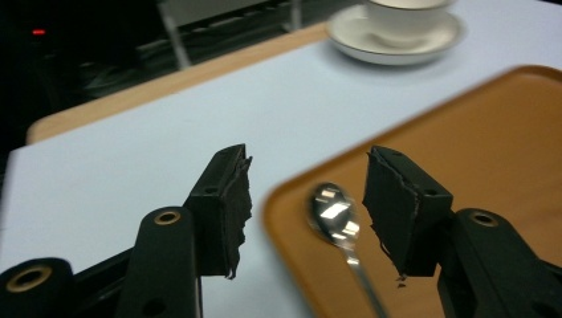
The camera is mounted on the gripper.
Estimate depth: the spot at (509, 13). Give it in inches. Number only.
18.1
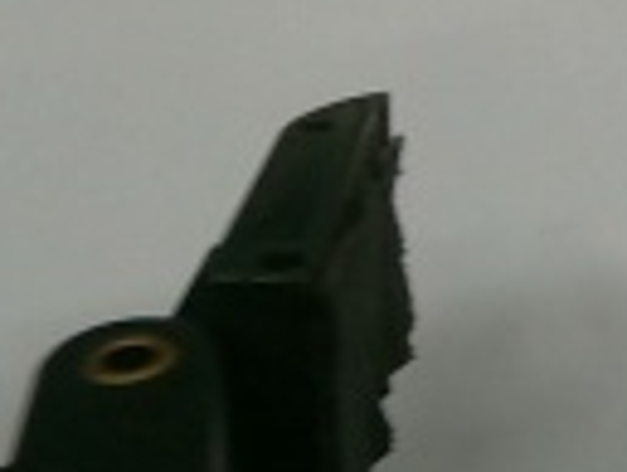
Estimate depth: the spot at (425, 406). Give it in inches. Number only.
6.0
